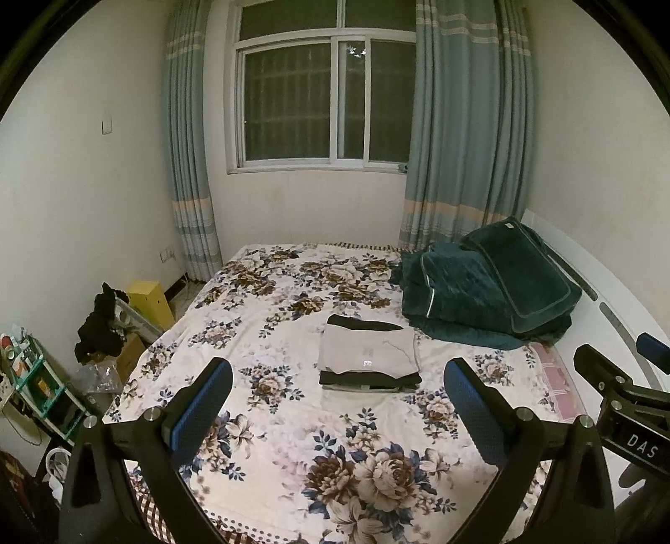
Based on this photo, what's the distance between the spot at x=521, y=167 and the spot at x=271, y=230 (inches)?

Approx. 72.0 in

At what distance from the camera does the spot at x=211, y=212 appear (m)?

Approx. 1.790 m

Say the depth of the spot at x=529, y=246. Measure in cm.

Approx. 95.4 cm

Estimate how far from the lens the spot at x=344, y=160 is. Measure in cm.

Approx. 160.9 cm

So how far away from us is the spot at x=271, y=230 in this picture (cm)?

Approx. 182.4 cm

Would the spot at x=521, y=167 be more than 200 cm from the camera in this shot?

No

